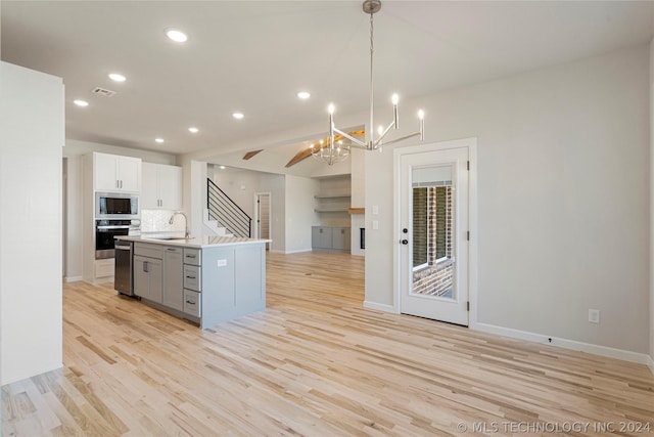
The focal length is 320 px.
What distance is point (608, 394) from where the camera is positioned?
2195 mm

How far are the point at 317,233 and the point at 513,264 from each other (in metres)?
8.39

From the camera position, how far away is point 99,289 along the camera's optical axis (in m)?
5.25

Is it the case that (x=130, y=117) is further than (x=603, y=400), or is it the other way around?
(x=130, y=117)

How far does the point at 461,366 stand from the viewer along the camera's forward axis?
8.48 feet

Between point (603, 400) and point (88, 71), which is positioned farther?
point (88, 71)

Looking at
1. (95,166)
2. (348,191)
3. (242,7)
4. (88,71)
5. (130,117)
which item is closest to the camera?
(242,7)

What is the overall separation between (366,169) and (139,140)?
4638mm

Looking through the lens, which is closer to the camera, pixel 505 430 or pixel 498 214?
pixel 505 430

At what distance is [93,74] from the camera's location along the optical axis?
10.6 ft

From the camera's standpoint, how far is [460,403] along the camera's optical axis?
2080 millimetres

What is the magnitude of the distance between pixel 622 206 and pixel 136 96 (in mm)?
5183

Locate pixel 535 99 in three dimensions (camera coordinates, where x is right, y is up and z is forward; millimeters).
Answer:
(2048, 1162, 3100)

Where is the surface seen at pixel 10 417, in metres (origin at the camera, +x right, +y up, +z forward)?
(-1.95, -1.22, 1.95)

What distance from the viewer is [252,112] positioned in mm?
4445

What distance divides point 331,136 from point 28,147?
2273mm

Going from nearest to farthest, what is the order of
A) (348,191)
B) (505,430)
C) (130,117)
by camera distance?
(505,430)
(130,117)
(348,191)

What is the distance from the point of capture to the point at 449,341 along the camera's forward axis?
3.11 meters

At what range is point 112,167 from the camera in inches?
230

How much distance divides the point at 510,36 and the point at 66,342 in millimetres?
4782

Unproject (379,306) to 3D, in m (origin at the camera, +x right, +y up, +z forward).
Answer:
(0.69, -1.15, 4.13)

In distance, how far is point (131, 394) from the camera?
217cm

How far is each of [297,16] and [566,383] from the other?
3.33 meters
